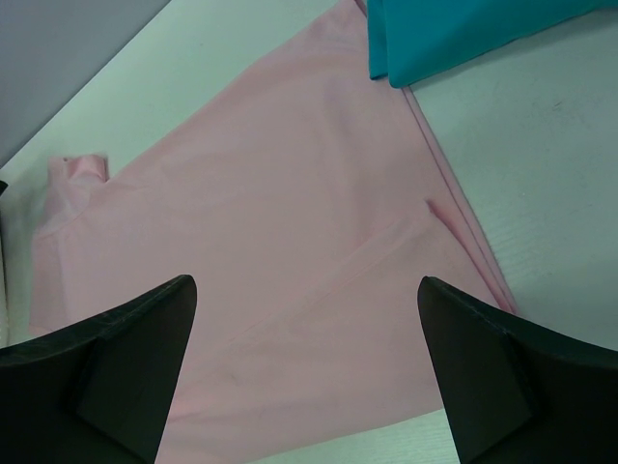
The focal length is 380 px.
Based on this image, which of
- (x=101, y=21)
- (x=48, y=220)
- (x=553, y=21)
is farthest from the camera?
(x=48, y=220)

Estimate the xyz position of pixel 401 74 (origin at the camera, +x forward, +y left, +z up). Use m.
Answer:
(0.276, -0.069, 0.113)

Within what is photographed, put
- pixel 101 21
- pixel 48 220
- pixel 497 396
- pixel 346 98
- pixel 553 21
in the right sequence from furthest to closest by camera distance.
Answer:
1. pixel 48 220
2. pixel 101 21
3. pixel 346 98
4. pixel 553 21
5. pixel 497 396

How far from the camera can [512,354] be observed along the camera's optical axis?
0.257 ft

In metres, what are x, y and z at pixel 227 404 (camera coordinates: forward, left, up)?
(0.348, 0.073, -0.160)

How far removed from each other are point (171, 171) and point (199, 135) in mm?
53

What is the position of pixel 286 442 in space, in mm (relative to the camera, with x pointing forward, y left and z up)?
(314, 17, -176)

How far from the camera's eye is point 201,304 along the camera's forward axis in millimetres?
379

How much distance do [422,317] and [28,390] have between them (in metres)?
0.119

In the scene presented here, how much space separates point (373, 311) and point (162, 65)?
38.2 cm

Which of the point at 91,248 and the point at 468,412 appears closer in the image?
the point at 468,412

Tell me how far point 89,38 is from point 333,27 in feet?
1.141

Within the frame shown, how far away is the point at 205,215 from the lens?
1.278 ft

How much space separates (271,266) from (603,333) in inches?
9.44

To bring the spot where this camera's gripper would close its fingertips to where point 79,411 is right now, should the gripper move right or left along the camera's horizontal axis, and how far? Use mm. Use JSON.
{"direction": "left", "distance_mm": 43}

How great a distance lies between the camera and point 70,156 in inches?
21.30

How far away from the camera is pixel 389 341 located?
0.280 metres

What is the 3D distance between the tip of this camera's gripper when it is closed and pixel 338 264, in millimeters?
162

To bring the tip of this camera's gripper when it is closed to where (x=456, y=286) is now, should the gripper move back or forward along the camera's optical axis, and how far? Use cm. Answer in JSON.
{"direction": "forward", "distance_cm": 11.2}

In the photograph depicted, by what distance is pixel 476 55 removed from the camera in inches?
10.27

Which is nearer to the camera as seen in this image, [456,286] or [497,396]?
[497,396]

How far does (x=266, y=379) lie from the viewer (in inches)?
12.98

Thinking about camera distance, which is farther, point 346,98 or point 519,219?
point 346,98

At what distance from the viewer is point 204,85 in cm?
41.3

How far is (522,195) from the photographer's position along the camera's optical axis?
0.247 metres

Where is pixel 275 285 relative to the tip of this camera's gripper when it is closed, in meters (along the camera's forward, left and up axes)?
(0.187, 0.025, -0.030)

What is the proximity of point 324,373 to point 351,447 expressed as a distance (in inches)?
2.21
